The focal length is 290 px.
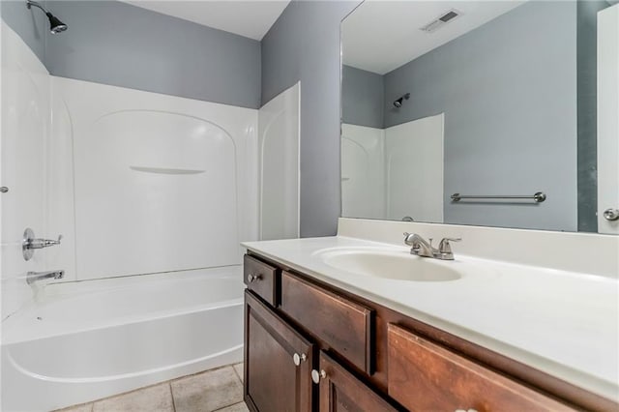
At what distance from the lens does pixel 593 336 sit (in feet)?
1.21

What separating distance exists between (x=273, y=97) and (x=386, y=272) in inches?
73.2

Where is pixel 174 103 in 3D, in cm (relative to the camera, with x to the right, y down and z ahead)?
(-108, -82, 233)

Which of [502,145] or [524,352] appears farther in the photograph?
[502,145]

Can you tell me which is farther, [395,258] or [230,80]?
[230,80]

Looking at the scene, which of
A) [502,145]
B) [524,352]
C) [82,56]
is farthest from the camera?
[82,56]

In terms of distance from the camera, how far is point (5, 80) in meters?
1.45

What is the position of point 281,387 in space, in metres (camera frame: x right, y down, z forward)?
(-0.09, 0.58, 0.93)

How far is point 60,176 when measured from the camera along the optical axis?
6.46 feet

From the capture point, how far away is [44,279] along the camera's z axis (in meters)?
1.71

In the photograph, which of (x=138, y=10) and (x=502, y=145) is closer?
(x=502, y=145)

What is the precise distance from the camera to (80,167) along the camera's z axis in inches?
80.0

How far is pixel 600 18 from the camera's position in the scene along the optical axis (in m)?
0.73

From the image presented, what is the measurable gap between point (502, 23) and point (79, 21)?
256cm

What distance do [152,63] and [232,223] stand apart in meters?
1.41

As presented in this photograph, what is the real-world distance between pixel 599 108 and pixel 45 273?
2568 mm

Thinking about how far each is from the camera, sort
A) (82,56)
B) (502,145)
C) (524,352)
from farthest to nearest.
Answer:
(82,56), (502,145), (524,352)

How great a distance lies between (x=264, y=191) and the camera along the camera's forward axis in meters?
2.51

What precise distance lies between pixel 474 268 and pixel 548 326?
0.41 m

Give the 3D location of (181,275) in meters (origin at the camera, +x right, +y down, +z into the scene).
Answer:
(-1.03, 0.56, 2.33)

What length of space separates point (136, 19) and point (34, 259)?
1.82 meters

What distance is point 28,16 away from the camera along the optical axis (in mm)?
1701

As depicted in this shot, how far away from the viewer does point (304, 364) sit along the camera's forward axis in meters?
0.79
